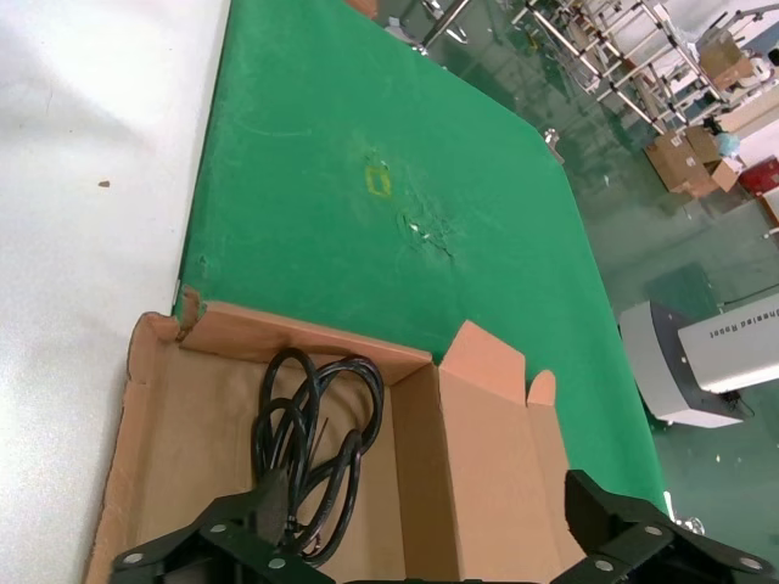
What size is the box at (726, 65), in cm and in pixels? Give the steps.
True span ≈ 40.6 cm
Edge pixels: (710, 42), (736, 79)
Span in the image = √((736 - 710)² + (79 - 42)²) = 45 px
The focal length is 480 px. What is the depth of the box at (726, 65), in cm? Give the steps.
Depth = focal length × true span / span in the image = 480 × 40.6 / 45 = 433.1 cm
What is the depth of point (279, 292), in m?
0.370
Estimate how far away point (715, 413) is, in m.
2.046
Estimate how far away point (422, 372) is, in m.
0.372
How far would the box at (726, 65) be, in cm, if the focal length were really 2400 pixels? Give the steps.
Depth = focal length × true span / span in the image = 2400 × 40.6 / 45 = 2165.3 cm
